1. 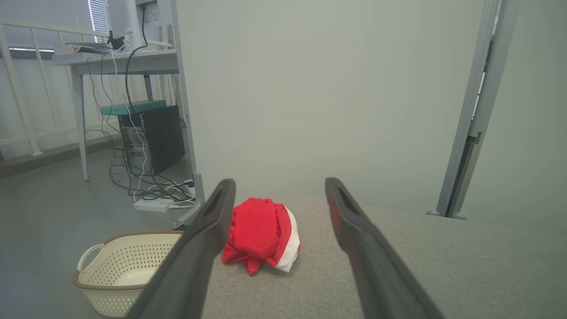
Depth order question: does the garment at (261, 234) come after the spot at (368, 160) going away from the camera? No.
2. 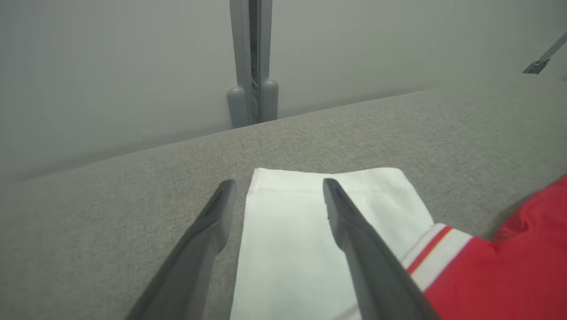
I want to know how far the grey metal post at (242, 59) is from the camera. 43.1 cm.
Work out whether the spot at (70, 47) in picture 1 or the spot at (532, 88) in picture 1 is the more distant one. The spot at (70, 47) in picture 1.
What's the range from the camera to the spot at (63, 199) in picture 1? 132.2 cm.
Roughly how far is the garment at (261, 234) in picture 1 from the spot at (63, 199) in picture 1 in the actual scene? 165.7 cm.
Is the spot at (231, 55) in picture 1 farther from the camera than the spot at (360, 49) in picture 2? Yes.
